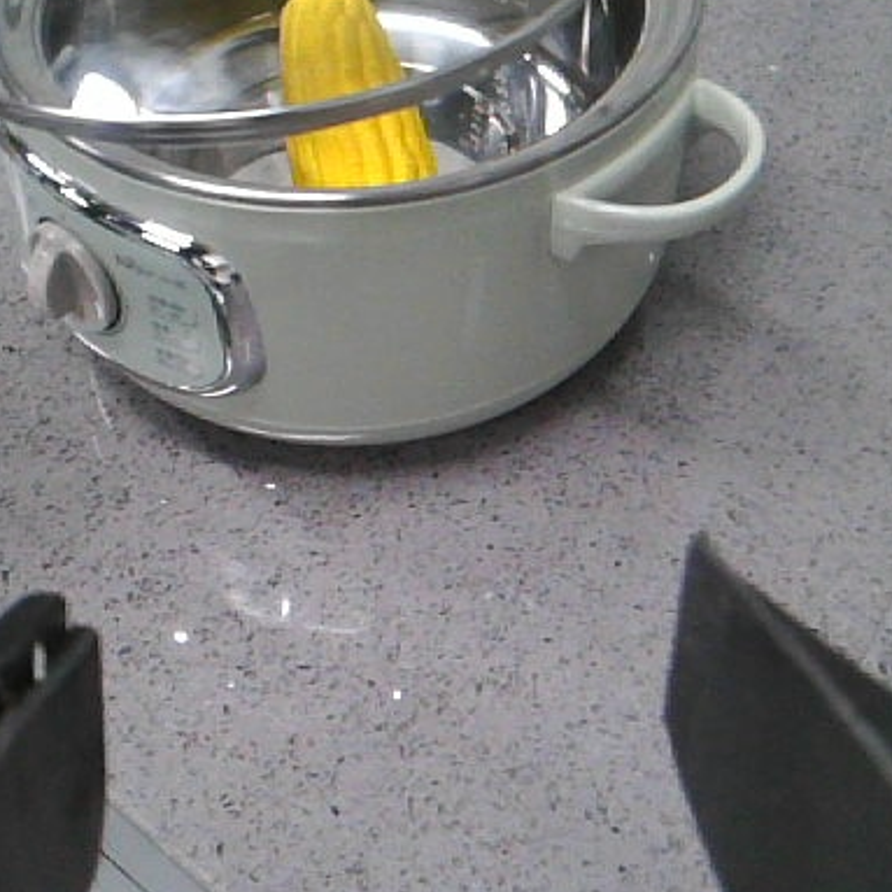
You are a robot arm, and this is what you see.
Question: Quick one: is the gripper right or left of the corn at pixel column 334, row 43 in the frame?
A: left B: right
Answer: B

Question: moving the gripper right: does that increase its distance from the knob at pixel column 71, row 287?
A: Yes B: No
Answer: A

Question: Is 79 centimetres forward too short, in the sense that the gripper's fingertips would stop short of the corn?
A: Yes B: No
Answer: B

